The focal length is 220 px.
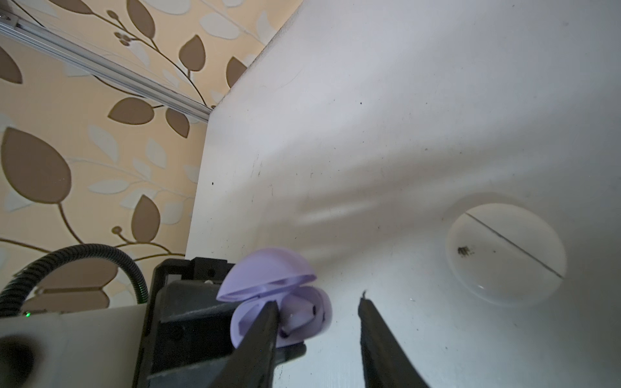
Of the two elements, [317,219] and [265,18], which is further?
[265,18]

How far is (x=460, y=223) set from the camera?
0.13 meters

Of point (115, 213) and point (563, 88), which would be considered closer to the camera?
point (563, 88)

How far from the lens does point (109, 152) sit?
52.1 centimetres

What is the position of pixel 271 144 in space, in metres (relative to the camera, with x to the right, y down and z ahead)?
(-0.074, -0.065, 0.348)

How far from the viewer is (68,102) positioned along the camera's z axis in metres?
0.49

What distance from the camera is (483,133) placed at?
0.15 metres

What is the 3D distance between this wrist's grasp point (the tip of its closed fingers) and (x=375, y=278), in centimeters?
9.7

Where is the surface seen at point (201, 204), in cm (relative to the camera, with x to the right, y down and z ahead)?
(-28.4, 3.6, 52.7)

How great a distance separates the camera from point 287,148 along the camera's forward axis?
0.31 meters

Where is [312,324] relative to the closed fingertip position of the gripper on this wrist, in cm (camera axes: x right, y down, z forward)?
(-0.2, 0.5, 0.1)

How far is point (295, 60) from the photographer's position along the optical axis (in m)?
0.35

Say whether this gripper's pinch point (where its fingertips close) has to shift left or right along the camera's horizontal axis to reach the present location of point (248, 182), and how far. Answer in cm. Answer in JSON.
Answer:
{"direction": "left", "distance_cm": 11.8}

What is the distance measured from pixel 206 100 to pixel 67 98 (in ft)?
0.94

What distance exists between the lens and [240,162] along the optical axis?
0.42 metres

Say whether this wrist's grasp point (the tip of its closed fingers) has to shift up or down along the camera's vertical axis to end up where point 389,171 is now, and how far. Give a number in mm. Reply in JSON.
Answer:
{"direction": "up", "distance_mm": 64}

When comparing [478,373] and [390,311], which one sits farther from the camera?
[390,311]

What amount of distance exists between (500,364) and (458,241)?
6.4 centimetres

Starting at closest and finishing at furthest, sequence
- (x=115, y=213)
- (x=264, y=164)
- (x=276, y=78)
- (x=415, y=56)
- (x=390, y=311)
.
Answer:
(x=390, y=311), (x=415, y=56), (x=264, y=164), (x=276, y=78), (x=115, y=213)

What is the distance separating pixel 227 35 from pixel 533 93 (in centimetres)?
53.9

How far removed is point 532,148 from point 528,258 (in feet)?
0.21

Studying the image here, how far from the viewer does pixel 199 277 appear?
0.16 metres

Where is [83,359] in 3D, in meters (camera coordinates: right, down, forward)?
(-0.115, 0.078, 0.106)

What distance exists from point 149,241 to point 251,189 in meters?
0.38

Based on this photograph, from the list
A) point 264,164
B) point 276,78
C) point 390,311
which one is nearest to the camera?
point 390,311

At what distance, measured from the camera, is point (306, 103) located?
30.3cm
